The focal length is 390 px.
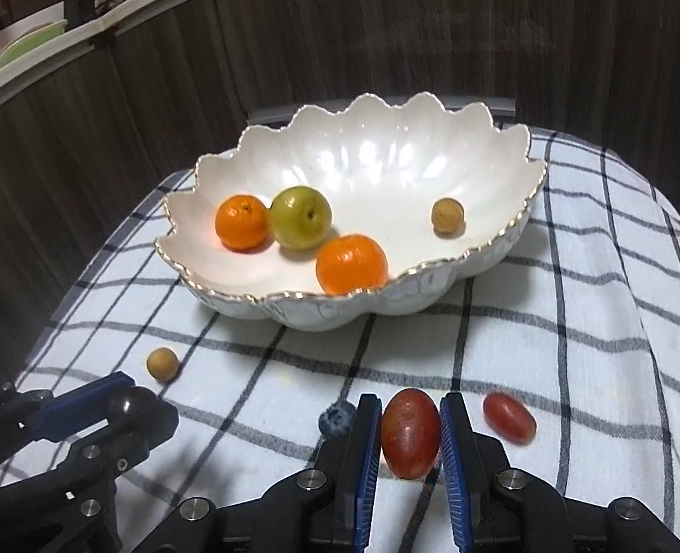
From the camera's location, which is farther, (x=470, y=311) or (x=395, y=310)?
(x=470, y=311)

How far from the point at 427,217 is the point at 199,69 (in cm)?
76.5

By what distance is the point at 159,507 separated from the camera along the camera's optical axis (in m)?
0.175

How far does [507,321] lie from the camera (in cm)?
21.6

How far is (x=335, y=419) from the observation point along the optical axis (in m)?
0.185

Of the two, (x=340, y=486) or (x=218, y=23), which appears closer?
(x=340, y=486)

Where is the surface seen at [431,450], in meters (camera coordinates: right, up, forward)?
(0.026, -0.052, 0.107)

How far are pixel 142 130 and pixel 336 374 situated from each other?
1.041 meters

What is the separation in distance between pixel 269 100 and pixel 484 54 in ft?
1.515

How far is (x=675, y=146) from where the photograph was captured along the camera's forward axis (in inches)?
20.54

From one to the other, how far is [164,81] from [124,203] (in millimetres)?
347

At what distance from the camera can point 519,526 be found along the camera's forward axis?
5.9 centimetres

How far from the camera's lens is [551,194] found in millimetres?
299

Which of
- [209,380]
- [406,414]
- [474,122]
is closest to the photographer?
[406,414]

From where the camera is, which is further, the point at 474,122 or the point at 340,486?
the point at 474,122

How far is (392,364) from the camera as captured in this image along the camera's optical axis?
0.218m

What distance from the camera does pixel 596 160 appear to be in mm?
324

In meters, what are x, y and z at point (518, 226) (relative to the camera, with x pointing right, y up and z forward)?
(0.091, 0.027, 0.184)

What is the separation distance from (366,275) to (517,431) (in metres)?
0.122

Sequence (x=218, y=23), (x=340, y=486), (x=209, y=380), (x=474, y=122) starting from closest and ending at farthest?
(x=340, y=486)
(x=209, y=380)
(x=474, y=122)
(x=218, y=23)

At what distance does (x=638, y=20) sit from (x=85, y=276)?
2.901 feet

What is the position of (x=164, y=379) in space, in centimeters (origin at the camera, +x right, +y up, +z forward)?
(-12.2, -6.7, 24.1)

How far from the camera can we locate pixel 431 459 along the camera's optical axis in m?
0.106
